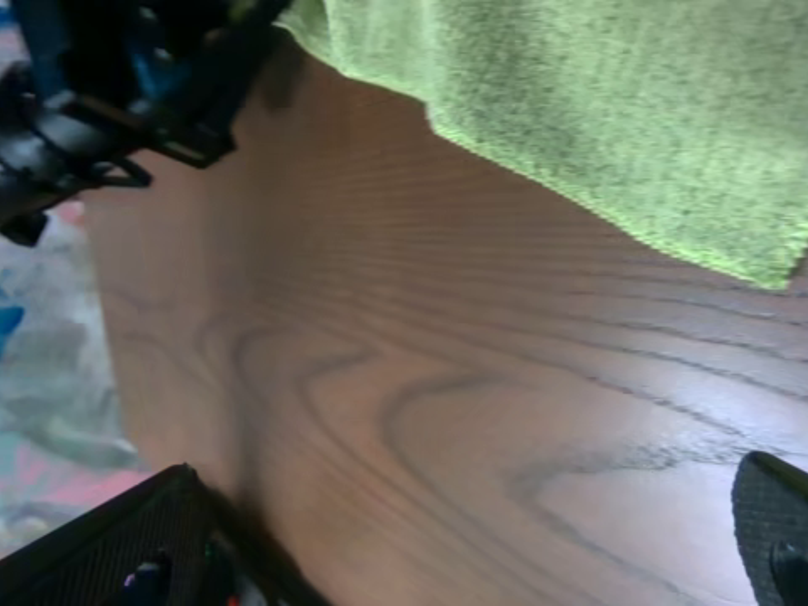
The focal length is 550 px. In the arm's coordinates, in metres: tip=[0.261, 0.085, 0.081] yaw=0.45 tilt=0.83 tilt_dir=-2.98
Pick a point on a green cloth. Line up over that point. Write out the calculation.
Green cloth: at (687, 110)
Where the gripper would land: (694, 371)
Gap right in the picture ≈ -0.009 m
Gap up in the picture ≈ 0.074 m
Picture right, in the arm's axes = (cos(yaw), sin(yaw)) = (cos(0.45), sin(0.45)) = (0.900, 0.435)
Picture up, in the arm's axes = (-sin(yaw), cos(yaw)) = (-0.435, 0.900)
Move = gap right · picture right + gap up · picture up = -0.009 · (0.900, 0.435) + 0.074 · (-0.435, 0.900) = (-0.040, 0.063) m
Target = tip + move = (0.261, 0.085) + (-0.040, 0.063) = (0.221, 0.148) m
Distance to move = √((-0.040)² + 0.063²) = 0.075 m
Lined up before moving (within 0.02 m)? 0.075 ≥ 0.02, so no
